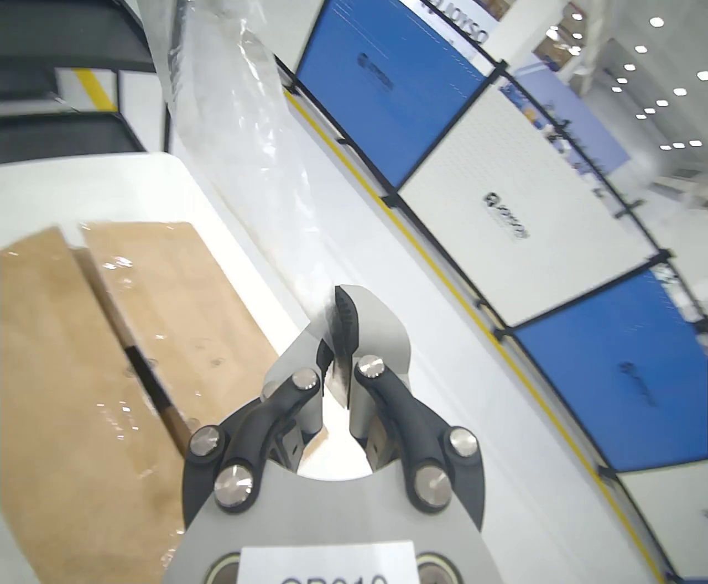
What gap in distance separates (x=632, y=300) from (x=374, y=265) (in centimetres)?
170.1

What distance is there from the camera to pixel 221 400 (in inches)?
9.58

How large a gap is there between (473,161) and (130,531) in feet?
7.588

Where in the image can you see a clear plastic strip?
(237,111)

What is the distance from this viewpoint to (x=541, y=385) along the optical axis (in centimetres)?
209.6

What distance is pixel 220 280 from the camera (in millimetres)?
307

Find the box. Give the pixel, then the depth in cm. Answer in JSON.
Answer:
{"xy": [83, 342], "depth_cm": 21.5}

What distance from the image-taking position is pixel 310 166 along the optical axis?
1.945m

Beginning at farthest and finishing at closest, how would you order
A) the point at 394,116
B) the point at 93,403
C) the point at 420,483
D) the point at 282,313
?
the point at 394,116 > the point at 282,313 > the point at 93,403 > the point at 420,483

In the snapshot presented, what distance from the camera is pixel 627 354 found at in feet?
5.632

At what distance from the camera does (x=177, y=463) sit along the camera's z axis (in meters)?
0.209

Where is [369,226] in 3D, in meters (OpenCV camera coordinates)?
(0.204, -0.547, 1.943)

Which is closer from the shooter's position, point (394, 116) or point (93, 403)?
point (93, 403)

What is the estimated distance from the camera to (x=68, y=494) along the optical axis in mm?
175

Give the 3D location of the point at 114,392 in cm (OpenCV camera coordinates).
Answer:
(-17.7, 6.9, 21.0)

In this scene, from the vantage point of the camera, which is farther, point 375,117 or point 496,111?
point 375,117

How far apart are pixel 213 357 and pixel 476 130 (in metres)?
2.220

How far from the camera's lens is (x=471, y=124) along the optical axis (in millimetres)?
1747
